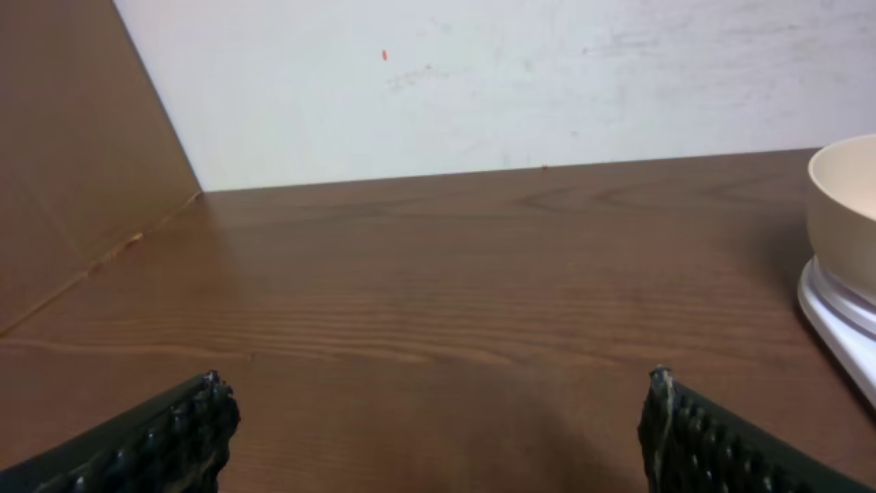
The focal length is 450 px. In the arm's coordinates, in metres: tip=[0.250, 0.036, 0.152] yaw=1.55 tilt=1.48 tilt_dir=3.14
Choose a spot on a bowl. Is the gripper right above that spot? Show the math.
Bowl: pixel (841, 204)
Going straight down, the gripper lands: below the image
Offset right in the image: about 0.212 m
Offset up in the image: about 0.153 m
Image right, in the arm's axes = (cos(yaw), sin(yaw)) = (cos(1.55), sin(1.55)) = (0.021, 1.000)
Image up, in the arm's axes = (-sin(yaw), cos(yaw)) = (-1.000, 0.021)
Move = offset right * image right + offset up * image up = 0.212 * (0.021, 1.000) + 0.153 * (-1.000, 0.021) = (-0.149, 0.215) m
Goal = tip + move = (0.250, 0.036) + (-0.149, 0.215) = (0.101, 0.251) m
Distance to move = sqrt((-0.149)^2 + 0.215^2) = 0.262 m
Lined up (within 0.02 m)? 0.262 >= 0.02, so no
